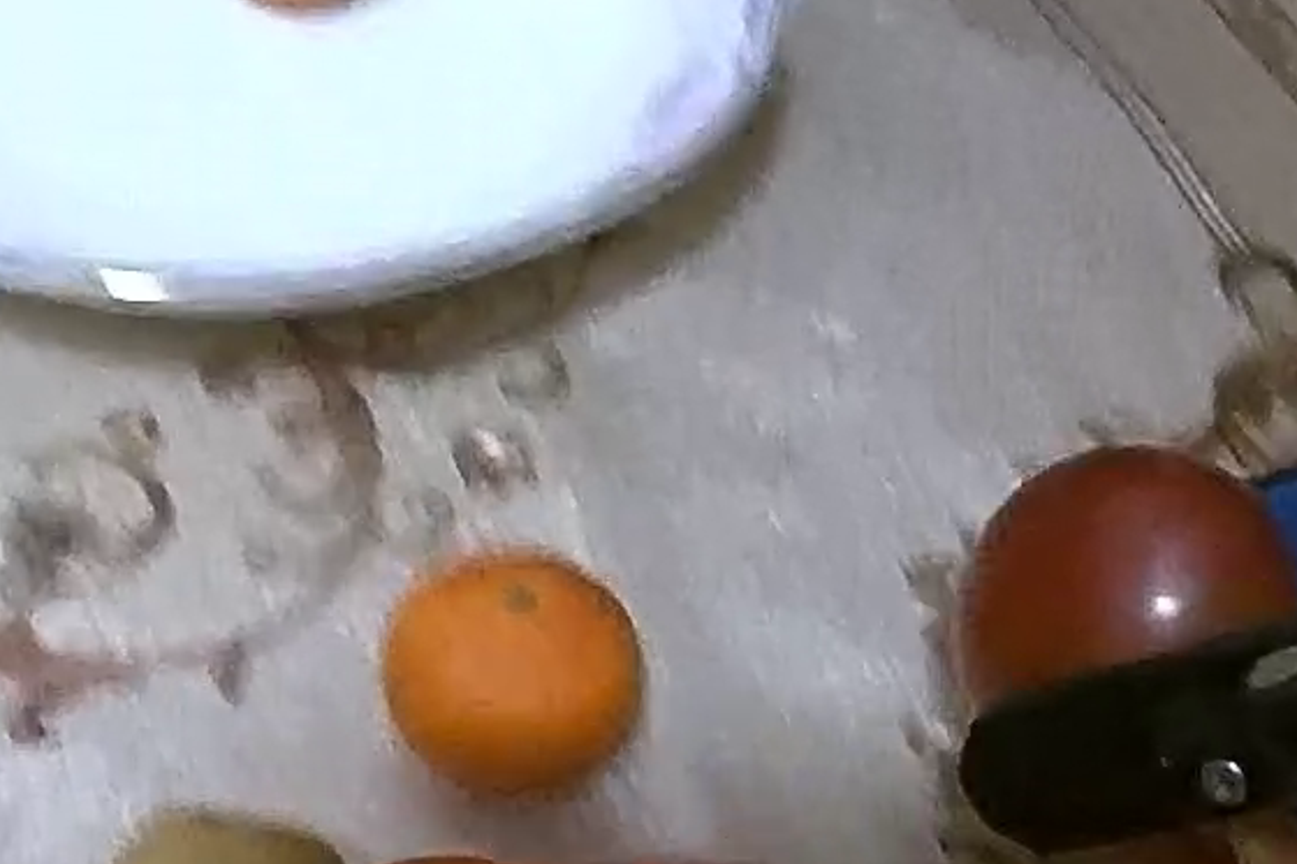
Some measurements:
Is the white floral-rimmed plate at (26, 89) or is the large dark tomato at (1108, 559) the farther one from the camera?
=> the white floral-rimmed plate
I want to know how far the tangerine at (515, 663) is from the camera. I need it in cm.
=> 20.0 cm
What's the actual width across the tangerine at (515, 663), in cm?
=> 3.1 cm
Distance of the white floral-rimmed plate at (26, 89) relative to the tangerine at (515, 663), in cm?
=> 14.4 cm
